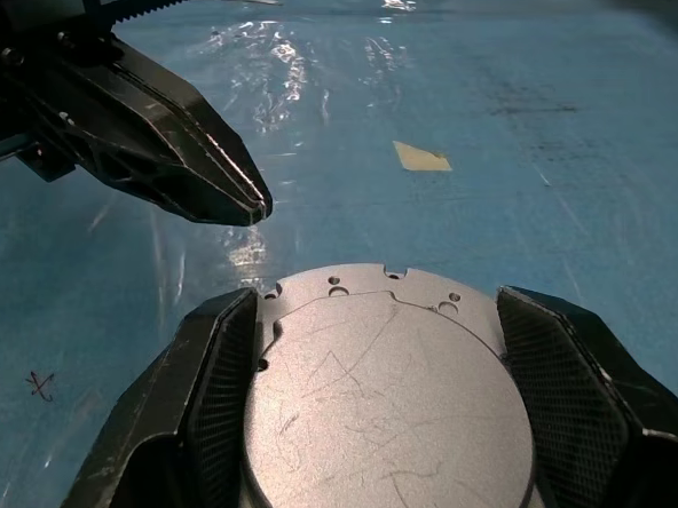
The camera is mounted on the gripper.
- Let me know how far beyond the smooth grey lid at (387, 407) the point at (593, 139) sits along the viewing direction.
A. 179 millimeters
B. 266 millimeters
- A. 179 millimeters
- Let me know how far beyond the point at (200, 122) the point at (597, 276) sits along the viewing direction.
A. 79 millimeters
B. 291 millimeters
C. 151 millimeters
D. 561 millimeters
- A. 79 millimeters
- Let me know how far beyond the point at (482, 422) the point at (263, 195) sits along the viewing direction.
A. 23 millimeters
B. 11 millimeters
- A. 23 millimeters
